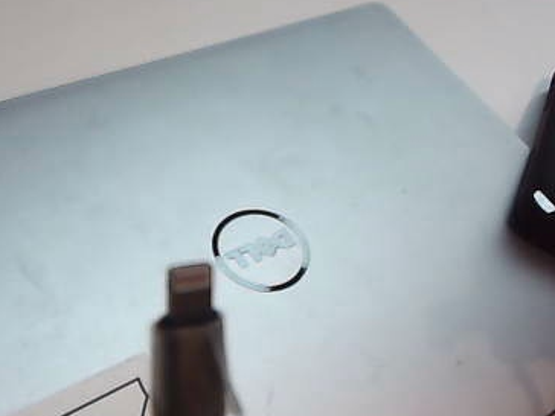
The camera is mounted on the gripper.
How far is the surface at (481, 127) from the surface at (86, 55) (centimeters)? About 20.4 centimeters.
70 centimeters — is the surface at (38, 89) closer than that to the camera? yes
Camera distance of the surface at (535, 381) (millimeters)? Close to 272 millimeters.
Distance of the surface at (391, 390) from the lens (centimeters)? The camera is 25.4 centimeters from the surface at (391, 390).
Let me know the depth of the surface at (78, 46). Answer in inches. Close to 14.2 inches.
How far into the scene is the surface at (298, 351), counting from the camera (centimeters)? About 25.5 centimeters.
